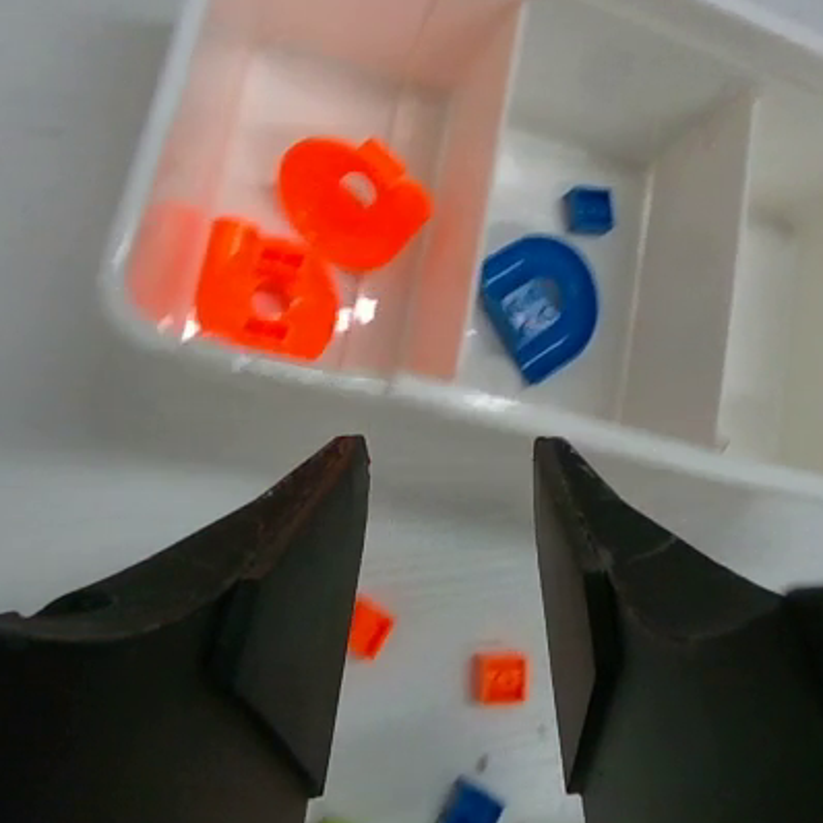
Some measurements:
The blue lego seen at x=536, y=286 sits 28.4 centimetres from the camera.
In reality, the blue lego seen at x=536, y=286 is 4.1 centimetres wide.
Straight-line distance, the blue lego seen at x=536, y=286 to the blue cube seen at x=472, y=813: 17.7 centimetres.
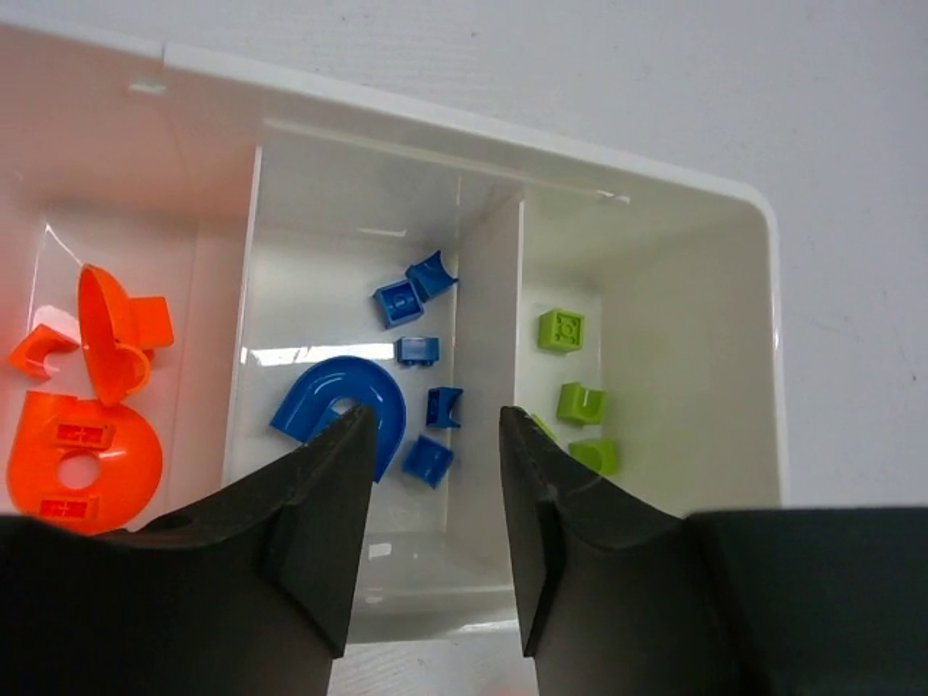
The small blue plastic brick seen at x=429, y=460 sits 23.0 centimetres from the camera.
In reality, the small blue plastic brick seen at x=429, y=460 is 1.7 centimetres wide.
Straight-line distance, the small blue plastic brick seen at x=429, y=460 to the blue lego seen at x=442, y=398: 2.6 centimetres.
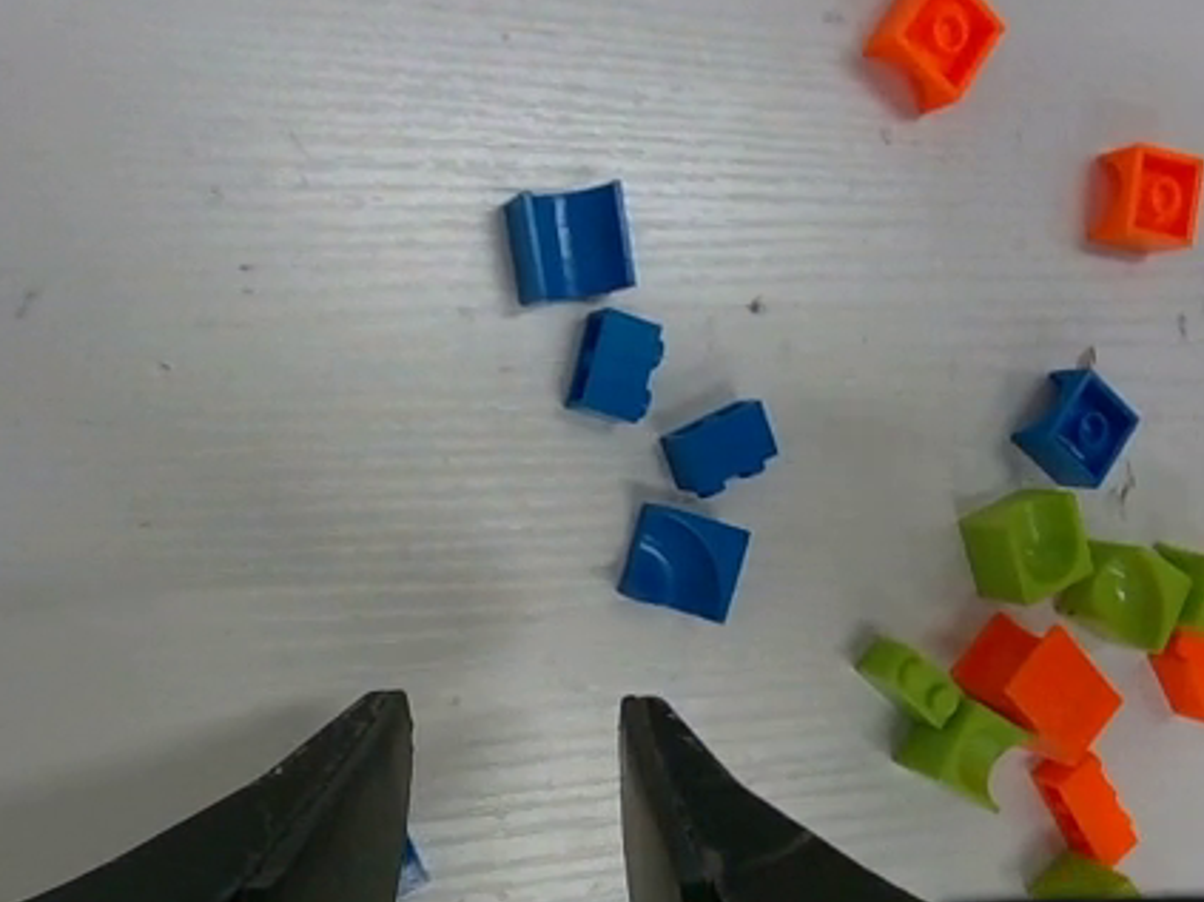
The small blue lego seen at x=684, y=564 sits 18.1 centimetres from the camera.
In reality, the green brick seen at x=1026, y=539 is 2.0 centimetres wide.
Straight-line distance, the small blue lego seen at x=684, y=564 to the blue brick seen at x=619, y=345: 3.7 centimetres.
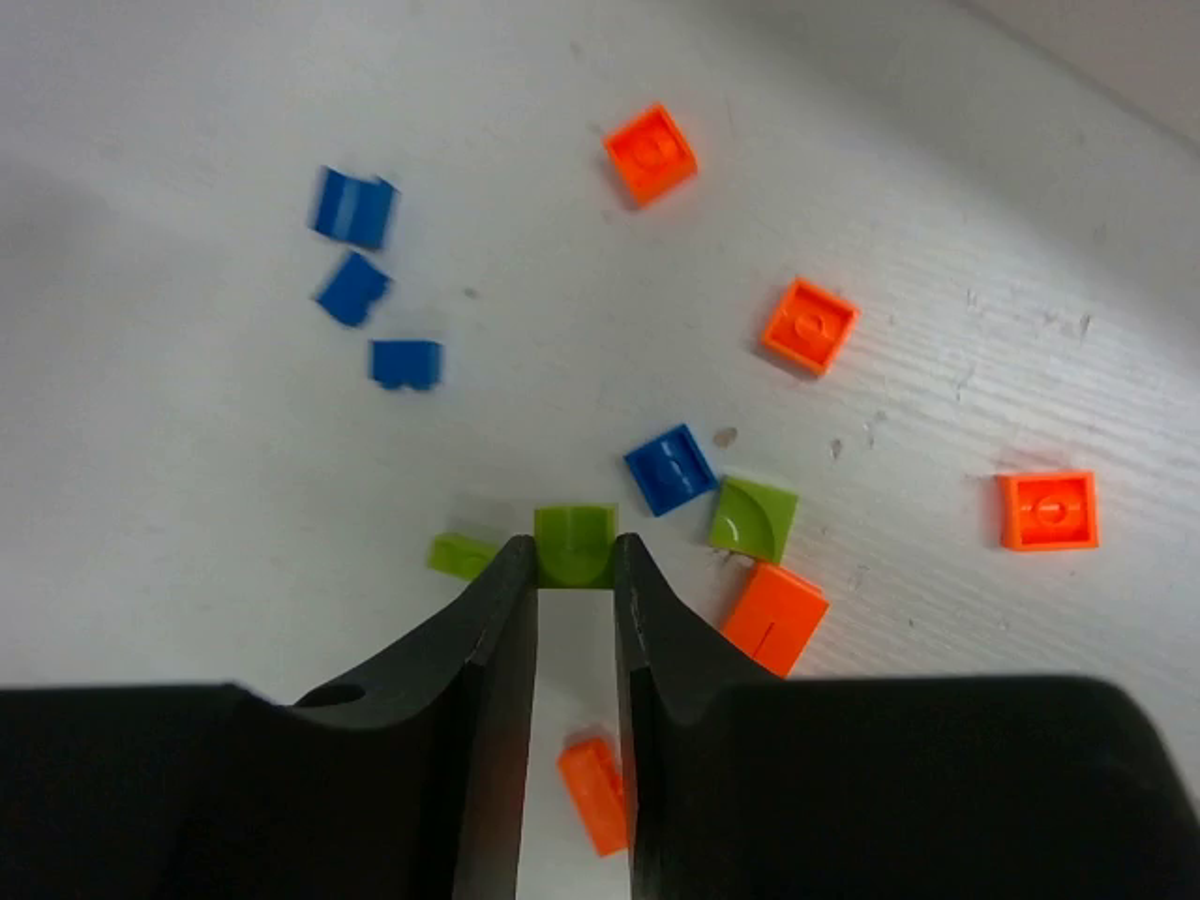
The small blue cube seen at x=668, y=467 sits 16.4 centimetres from the camera.
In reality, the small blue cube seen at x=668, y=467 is 1.5 centimetres wide.
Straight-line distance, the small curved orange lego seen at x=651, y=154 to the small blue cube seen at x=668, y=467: 7.0 centimetres.
